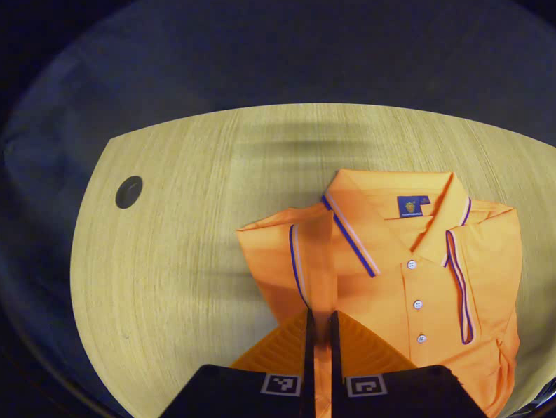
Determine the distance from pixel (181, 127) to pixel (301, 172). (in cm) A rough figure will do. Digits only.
23
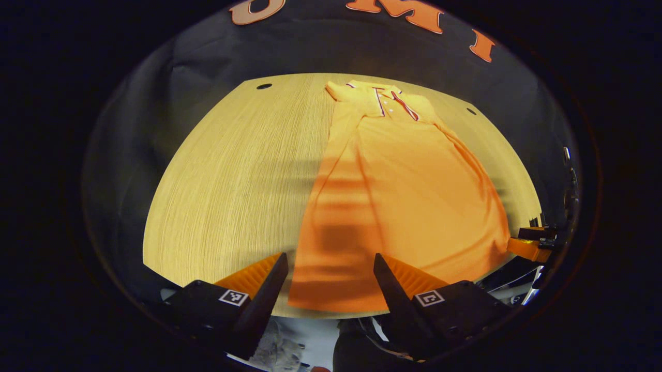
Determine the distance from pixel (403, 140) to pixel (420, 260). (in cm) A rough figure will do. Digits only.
24
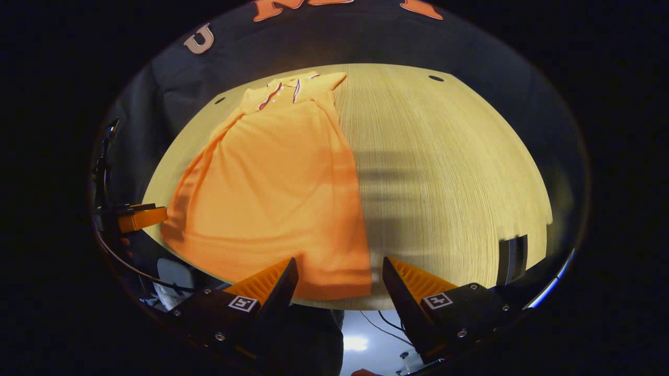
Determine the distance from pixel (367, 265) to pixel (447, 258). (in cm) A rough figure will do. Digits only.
9
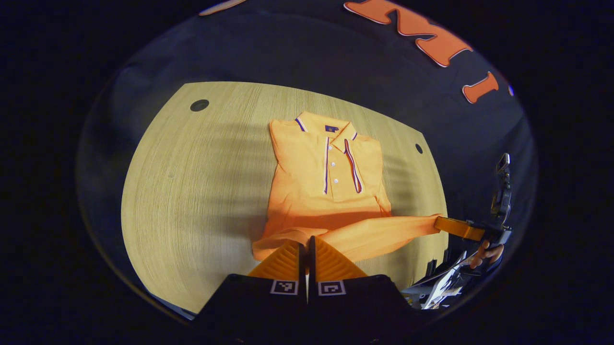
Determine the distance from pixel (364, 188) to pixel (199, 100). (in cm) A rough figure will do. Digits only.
56
